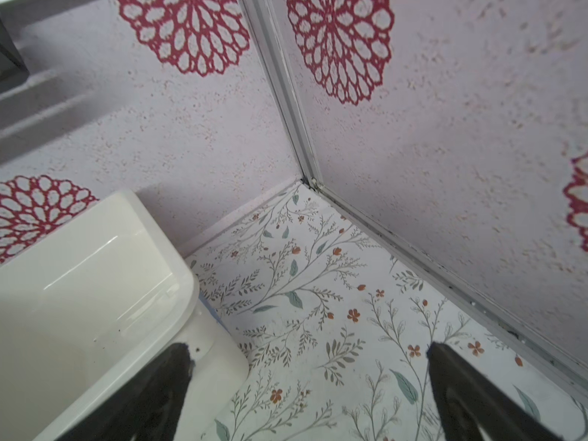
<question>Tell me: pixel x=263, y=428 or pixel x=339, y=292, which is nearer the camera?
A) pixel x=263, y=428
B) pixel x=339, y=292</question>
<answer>A</answer>
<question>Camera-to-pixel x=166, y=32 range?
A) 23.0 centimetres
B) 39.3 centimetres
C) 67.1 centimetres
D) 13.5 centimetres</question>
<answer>B</answer>
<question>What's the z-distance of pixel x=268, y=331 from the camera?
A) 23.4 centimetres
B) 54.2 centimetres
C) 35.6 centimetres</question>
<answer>C</answer>
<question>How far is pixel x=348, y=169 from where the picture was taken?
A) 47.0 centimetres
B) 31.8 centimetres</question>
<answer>A</answer>
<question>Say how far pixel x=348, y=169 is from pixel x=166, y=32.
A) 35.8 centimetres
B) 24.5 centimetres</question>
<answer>A</answer>
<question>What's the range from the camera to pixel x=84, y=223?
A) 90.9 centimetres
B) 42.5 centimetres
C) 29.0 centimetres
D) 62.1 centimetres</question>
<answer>B</answer>
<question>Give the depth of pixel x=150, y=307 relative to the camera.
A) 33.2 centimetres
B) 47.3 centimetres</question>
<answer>B</answer>
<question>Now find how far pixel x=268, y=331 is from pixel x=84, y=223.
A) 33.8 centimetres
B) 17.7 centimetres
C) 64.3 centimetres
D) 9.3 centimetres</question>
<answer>A</answer>
